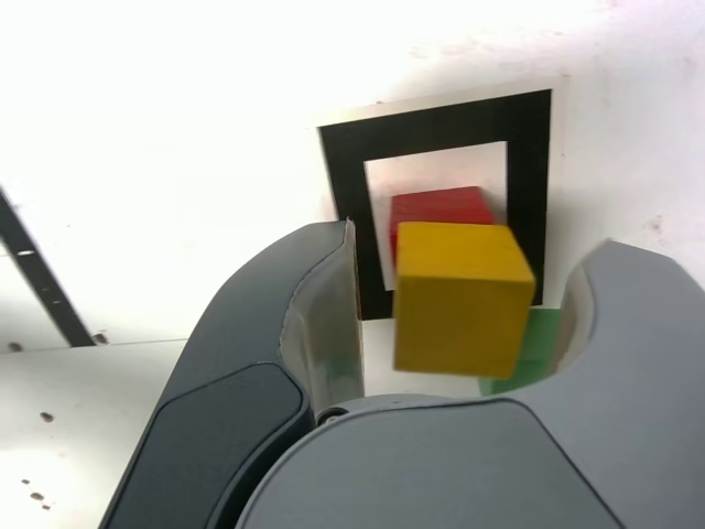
Can you tell me which is farther away, the black strip at <23, 250> or the yellow cube at <466, 283>? -> the black strip
What would you say the width of the yellow cube at <466, 283> is? A rough figure will do. -> 0.04m
Please tell me the depth of the red cube at <461, 204> as seen from the camera. A rough figure will do. -> 0.18m
What is the direct line distance between the yellow cube at <466, 283> and the black strip at <23, 250>? A rough figure will do. -> 0.24m
